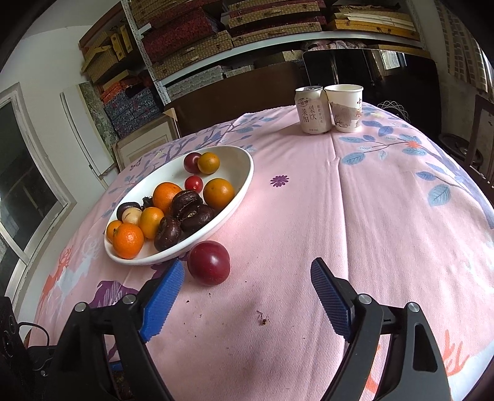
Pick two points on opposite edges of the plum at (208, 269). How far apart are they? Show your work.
True size: about 4.0 cm
Opposite edges: (207, 240), (210, 286)
Size in the image = sqrt((210 - 207)^2 + (286 - 240)^2) = 46 px
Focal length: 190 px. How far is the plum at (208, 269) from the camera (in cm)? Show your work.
Depth = focal length * true size / size in the image = 190 * 4.0 / 46 = 16.5 cm
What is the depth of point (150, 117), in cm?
117.3
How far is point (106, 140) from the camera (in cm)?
117.5
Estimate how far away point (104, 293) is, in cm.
19.3
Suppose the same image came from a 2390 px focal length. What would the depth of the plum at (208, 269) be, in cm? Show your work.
Depth = focal length * true size / size in the image = 2390 * 4.0 / 46 = 207.8 cm
